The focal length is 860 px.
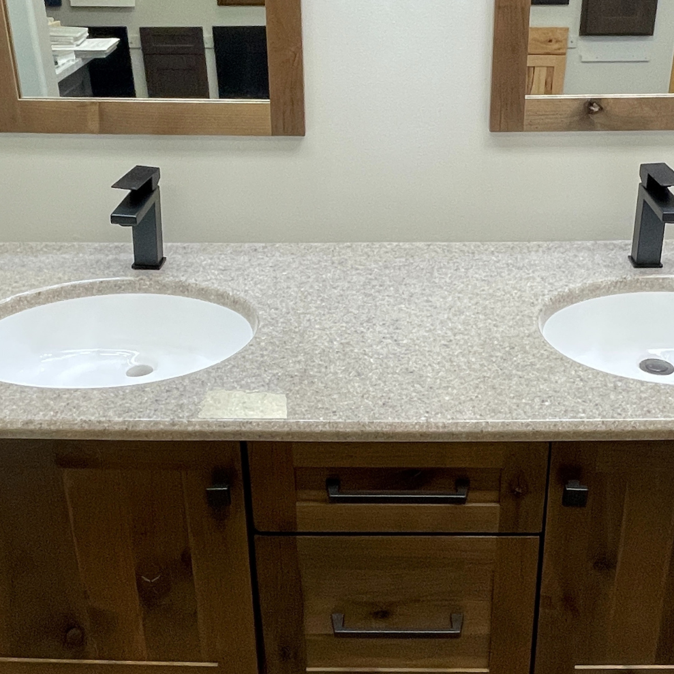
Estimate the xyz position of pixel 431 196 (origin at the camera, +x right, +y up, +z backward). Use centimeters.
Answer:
(17, 24, -149)

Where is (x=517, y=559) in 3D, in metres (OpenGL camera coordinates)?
(0.24, -0.29, -1.13)

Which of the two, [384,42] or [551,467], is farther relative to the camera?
[384,42]

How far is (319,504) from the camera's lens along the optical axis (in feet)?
3.66

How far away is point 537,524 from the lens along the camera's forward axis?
3.62 feet

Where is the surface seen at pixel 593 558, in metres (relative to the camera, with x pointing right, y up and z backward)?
(0.33, -0.29, -1.12)

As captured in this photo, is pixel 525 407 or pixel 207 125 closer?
pixel 525 407

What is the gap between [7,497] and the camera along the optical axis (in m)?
1.13

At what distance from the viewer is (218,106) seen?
1.41 m

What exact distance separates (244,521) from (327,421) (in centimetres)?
20

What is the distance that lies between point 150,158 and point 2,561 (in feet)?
2.23

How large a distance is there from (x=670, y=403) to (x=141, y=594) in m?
0.73

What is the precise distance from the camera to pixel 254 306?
4.32 feet

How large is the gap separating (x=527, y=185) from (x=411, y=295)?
0.32m

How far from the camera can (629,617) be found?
116 centimetres

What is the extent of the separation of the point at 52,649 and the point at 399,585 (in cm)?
49

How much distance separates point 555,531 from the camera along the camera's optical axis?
1.11 meters

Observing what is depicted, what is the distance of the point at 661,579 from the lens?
1130 millimetres

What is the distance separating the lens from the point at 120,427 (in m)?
1.03

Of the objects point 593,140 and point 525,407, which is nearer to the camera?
point 525,407

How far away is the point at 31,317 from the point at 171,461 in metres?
0.44
